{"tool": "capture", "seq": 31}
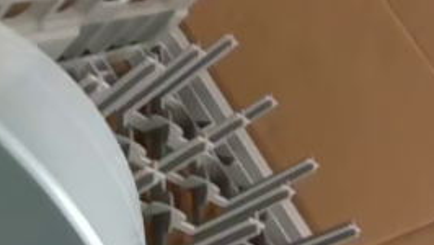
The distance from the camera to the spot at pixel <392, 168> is 49.8 cm.
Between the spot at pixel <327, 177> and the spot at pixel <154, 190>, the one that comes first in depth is the spot at pixel <154, 190>.
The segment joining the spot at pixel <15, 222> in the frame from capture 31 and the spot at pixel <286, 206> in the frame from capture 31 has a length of 34.3 cm.
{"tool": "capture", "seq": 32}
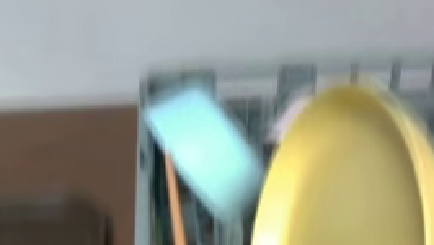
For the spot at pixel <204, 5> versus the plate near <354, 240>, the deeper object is the spot at pixel <204, 5>.
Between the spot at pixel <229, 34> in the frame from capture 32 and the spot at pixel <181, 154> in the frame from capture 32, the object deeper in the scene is the spot at pixel <229, 34> in the frame from capture 32.
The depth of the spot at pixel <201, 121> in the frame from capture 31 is 43.5 cm.
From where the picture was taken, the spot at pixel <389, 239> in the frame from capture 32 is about 26.7 cm away.
